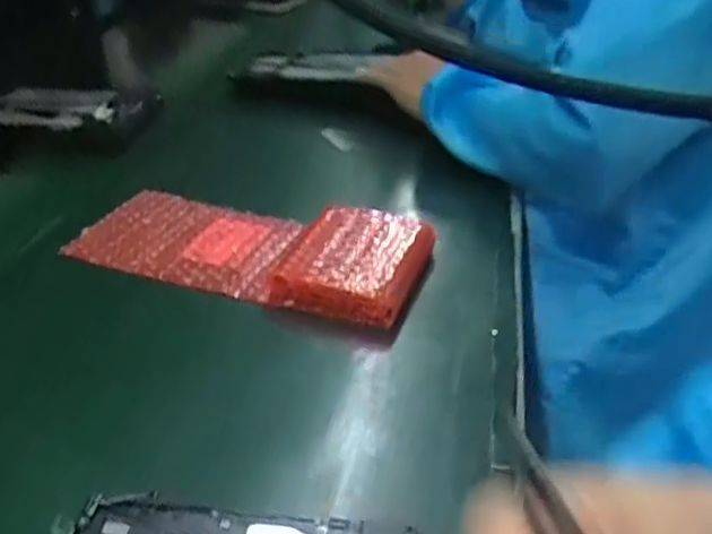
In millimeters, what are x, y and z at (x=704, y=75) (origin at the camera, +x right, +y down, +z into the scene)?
(312, -172, 657)

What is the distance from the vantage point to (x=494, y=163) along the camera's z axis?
703 millimetres

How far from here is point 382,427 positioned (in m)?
0.42

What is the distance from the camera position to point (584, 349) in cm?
77.8

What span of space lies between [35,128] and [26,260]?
281 millimetres

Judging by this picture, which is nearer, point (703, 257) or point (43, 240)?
point (43, 240)

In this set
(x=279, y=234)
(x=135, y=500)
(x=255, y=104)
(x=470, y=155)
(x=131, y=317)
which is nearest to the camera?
(x=135, y=500)

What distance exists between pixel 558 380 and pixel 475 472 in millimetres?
435

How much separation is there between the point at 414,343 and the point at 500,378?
7.1cm

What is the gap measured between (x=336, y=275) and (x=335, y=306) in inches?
0.88

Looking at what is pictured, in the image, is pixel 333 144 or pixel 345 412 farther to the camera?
pixel 333 144

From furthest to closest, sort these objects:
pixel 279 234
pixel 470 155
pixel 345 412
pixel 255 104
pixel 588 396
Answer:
pixel 255 104
pixel 588 396
pixel 470 155
pixel 279 234
pixel 345 412

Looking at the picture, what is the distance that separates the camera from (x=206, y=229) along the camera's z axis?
0.61m

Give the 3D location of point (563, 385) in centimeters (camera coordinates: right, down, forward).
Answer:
(22.4, 12.8, 79.3)

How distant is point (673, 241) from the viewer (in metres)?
0.76

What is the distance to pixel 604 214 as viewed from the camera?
2.426ft

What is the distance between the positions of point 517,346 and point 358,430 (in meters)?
0.12

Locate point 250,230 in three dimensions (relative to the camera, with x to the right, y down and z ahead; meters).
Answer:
(-0.088, -0.031, 0.611)

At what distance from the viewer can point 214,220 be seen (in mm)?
625

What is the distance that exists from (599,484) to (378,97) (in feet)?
2.43

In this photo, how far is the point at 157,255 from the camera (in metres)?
0.57

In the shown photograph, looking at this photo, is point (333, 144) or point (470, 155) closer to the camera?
point (470, 155)

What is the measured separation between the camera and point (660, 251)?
76.9 cm
